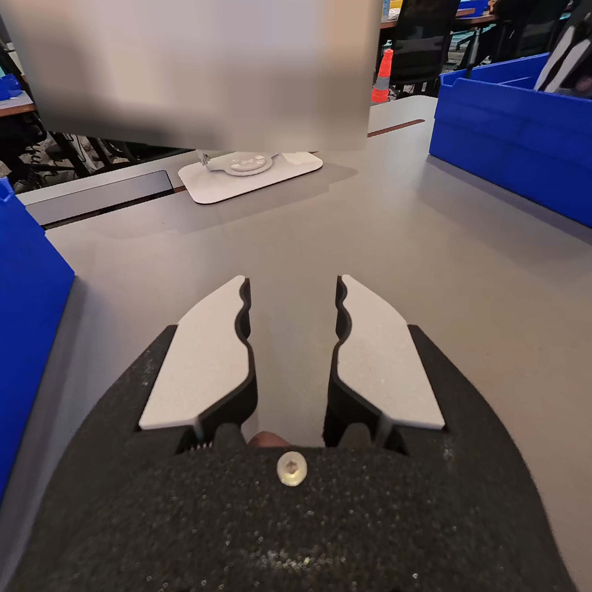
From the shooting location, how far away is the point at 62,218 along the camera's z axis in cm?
37.4

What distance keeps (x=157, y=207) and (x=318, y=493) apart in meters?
0.426

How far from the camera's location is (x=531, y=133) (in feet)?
0.919

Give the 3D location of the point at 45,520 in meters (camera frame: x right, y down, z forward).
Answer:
(-0.046, 0.041, 0.045)

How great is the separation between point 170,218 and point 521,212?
450 mm

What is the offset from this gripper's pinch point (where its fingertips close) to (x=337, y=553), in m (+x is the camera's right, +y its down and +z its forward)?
(0.008, 0.050, -0.104)

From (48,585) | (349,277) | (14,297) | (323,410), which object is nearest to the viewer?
(48,585)

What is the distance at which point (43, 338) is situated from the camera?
211 mm

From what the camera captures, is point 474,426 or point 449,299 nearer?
point 474,426

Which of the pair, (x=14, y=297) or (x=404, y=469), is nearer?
(x=404, y=469)

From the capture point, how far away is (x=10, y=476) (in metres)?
0.156

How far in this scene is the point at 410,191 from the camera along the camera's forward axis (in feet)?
1.137

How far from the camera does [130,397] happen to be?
6.6 cm

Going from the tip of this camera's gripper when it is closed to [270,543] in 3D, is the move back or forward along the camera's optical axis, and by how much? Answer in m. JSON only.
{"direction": "back", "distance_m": 0.103}

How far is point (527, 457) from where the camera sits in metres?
0.143

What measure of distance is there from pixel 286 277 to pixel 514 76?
1.633 ft

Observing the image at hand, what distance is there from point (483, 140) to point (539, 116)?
2.69 inches

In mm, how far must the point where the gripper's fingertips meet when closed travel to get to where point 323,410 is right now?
93

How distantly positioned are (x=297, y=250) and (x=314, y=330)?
110mm

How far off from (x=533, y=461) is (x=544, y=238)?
23.4 centimetres

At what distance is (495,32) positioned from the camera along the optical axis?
2485mm

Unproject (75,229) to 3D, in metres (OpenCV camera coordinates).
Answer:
(-0.310, -0.093, 0.349)

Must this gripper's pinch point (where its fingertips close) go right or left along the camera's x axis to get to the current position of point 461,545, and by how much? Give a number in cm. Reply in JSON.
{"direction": "right", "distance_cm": 2.8}

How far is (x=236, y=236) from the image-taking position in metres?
0.310

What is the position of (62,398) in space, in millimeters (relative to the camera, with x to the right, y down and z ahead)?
(-177, 78, 188)

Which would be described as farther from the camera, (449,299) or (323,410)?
(449,299)

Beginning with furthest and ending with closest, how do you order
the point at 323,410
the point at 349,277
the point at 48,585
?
the point at 323,410
the point at 349,277
the point at 48,585
